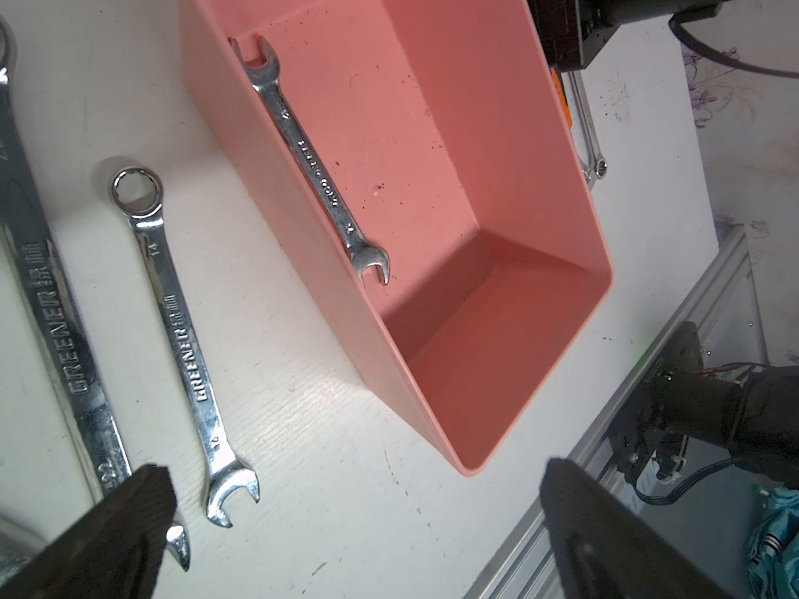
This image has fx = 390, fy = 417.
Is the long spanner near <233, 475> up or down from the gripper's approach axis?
down
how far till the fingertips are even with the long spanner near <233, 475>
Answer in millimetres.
around 73mm
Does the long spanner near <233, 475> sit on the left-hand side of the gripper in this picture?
yes
